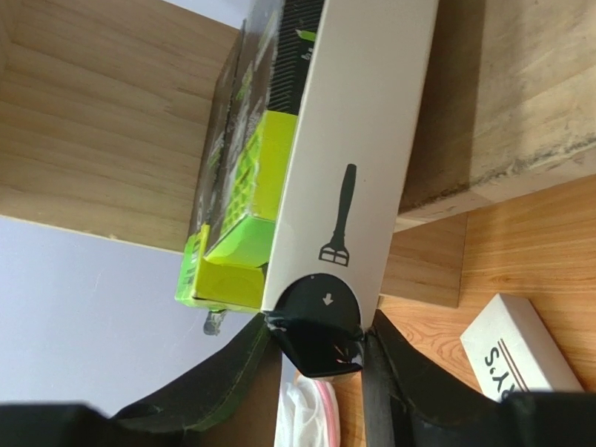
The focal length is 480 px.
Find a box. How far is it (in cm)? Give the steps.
Pixel: (518, 362)
Opposite edges: (477, 380), (550, 336)
Size in the image = sqrt((550 - 477)^2 + (380 - 336)^2) = 85 px
Actual size ≈ 6.4 cm
Distance = focal length * actual size / size in the image = 480 * 6.4 / 85 = 36.1 cm
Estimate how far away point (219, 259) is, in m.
0.263
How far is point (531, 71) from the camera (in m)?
0.132
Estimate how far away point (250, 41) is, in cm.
26.6
